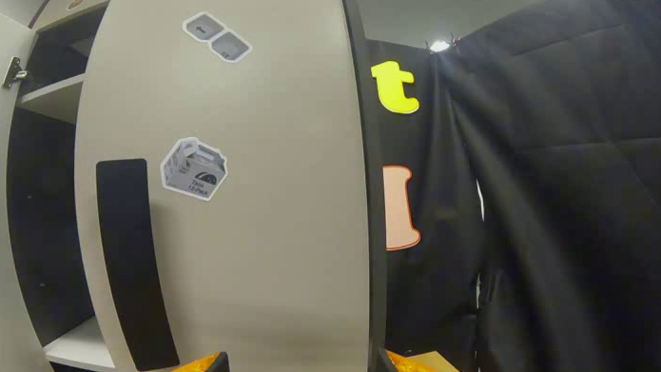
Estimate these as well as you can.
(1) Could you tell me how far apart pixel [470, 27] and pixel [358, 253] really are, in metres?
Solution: I'd say 1.280 m.
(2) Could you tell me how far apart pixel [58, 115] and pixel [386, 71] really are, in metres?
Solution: I'd say 1.092 m.
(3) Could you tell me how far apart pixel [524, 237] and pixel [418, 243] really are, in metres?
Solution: I'd say 0.361 m.
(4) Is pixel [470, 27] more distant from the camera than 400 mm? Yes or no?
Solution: yes
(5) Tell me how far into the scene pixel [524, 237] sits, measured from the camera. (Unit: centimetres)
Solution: Close to 77.1 cm.
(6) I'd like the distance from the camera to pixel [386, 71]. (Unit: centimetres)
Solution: The depth is 112.5 cm.
